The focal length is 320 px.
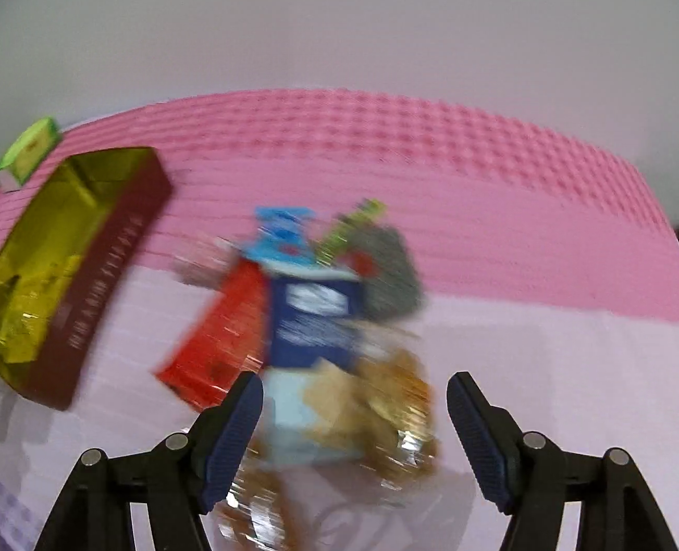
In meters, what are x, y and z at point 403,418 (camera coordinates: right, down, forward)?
(0.031, 0.070, 0.145)

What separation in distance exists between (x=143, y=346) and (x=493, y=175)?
33.8cm

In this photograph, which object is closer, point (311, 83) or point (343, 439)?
point (343, 439)

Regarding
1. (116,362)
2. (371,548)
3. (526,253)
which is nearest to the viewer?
(371,548)

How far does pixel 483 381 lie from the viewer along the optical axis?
0.592 feet

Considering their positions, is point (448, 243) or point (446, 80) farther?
point (446, 80)

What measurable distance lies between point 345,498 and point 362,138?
0.308m

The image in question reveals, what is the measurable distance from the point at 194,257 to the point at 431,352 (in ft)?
0.550

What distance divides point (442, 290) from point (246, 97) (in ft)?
1.144

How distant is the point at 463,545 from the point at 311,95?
463 mm

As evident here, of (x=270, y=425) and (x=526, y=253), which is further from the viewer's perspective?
(x=526, y=253)

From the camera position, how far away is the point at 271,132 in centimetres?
31.9

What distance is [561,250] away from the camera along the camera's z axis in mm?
235

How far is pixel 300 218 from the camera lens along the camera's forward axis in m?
0.239

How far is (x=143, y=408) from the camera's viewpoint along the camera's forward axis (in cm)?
17.0

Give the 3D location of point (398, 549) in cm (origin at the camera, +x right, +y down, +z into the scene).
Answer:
(3.1, 15.2, 12.8)

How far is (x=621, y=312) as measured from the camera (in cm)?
20.2

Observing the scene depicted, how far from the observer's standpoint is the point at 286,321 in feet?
0.567

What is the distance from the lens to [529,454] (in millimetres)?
60

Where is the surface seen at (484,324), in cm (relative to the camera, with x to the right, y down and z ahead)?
(9.8, 3.2, 20.1)

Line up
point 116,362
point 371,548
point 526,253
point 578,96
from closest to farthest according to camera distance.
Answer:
point 371,548, point 116,362, point 526,253, point 578,96

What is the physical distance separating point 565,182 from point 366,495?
360 millimetres

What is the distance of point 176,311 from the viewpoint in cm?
20.7
